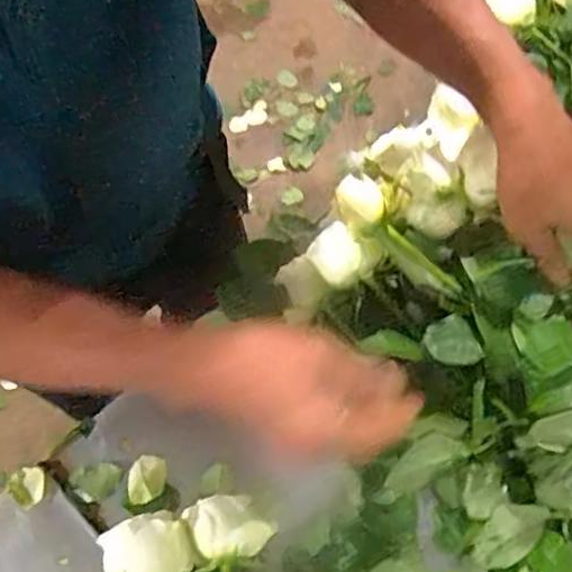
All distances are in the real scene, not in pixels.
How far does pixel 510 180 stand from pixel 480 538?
0.262 m

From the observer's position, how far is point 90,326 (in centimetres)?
41.8

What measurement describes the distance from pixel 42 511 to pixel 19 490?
0.024 m

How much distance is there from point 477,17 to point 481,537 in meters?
0.366

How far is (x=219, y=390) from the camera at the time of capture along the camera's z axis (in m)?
0.400

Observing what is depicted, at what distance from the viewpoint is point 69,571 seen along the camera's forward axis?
0.501 meters

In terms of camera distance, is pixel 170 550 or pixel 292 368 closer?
pixel 292 368

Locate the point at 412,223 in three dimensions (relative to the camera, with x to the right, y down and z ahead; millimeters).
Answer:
(101, -50, 525)

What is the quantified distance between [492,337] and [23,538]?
15.18 inches

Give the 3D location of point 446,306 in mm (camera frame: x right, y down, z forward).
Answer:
(120, 15, 492)

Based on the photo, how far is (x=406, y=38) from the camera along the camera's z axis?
450mm

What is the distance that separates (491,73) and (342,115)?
1059 mm

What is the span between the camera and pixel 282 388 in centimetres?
39.3

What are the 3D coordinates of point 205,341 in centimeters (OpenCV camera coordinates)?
(-5.2, 3.5, 42.5)

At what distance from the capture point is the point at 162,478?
1.700 feet

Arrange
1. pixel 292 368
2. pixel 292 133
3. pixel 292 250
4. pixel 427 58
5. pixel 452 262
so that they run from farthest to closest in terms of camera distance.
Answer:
pixel 292 133 > pixel 292 250 > pixel 452 262 > pixel 427 58 > pixel 292 368

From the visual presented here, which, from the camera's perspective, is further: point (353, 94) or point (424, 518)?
point (353, 94)

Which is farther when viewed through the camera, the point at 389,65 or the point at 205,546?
the point at 389,65

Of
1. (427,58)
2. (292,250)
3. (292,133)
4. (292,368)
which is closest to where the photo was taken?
(292,368)

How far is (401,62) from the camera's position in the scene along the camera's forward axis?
1.494 meters

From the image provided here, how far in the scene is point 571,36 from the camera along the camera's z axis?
544 mm

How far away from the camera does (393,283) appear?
1.756 ft

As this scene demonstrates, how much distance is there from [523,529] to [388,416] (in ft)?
0.539
